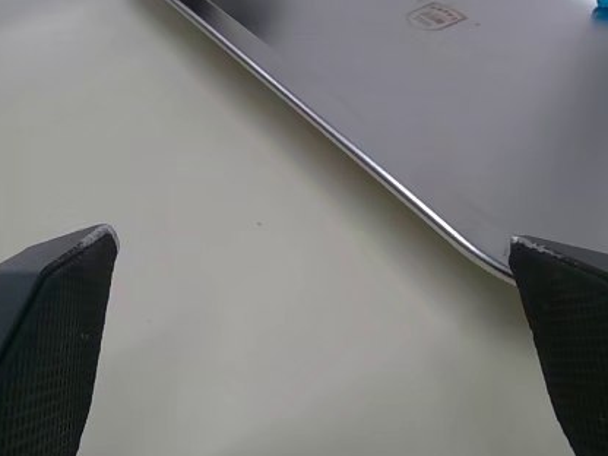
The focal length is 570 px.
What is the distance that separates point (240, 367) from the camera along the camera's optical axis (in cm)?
13.5

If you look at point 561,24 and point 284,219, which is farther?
point 561,24

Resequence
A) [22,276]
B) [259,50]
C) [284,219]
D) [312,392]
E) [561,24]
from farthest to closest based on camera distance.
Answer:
[561,24] > [259,50] > [284,219] > [312,392] > [22,276]

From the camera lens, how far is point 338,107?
0.169 meters

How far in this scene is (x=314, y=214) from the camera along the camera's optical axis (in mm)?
170

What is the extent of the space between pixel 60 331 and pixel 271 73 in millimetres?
128

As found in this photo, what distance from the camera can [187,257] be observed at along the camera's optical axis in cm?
16.1

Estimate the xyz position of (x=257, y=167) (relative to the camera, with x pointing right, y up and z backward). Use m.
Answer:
(-0.015, 0.020, -0.186)

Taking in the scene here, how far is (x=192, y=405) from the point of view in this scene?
126 mm

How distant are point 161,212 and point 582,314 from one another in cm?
12.5

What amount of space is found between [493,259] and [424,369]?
0.098ft

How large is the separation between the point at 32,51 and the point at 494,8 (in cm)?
20.7

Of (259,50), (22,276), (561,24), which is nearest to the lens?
(22,276)

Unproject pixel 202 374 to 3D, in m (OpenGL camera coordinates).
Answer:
(-0.024, -0.034, -0.133)

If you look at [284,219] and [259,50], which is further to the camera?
[259,50]

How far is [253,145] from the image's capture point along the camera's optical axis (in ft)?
0.637

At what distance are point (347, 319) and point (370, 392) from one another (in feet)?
0.068

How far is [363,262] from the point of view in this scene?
0.513ft

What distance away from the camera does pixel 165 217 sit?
173 millimetres

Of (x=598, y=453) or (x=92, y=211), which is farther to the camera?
(x=92, y=211)

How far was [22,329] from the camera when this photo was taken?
6.3 cm

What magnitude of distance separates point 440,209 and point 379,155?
2.4 centimetres

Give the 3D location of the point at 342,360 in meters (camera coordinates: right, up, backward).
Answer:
(0.009, -0.031, -0.137)
